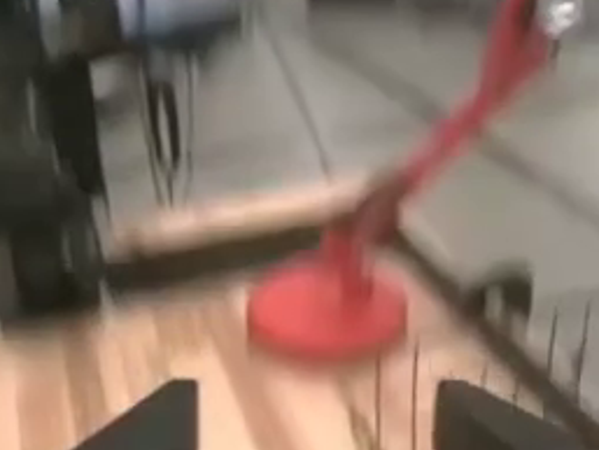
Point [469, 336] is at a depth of 0.68 m.
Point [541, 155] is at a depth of 3.01 m.
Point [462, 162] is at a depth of 3.01 m.
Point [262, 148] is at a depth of 3.04 m.
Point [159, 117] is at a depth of 1.66 m.
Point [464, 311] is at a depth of 0.70 m.
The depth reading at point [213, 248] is 0.80 m.
